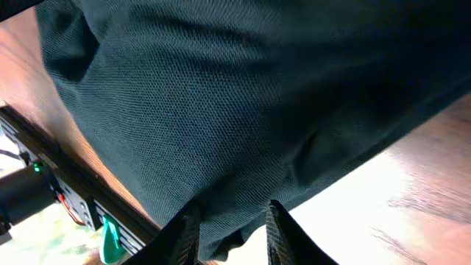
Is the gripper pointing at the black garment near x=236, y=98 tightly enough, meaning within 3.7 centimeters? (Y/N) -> N.
